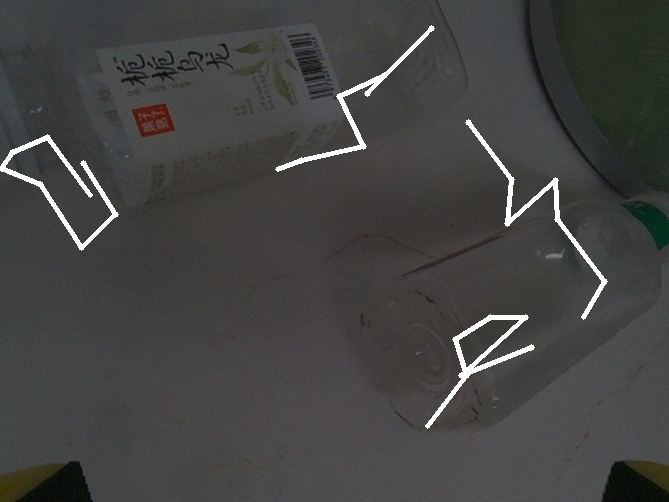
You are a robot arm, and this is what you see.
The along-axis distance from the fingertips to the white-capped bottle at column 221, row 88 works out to 11.7 centimeters.
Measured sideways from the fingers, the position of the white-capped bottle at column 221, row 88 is 4.0 centimeters left.
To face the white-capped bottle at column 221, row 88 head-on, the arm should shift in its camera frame up.
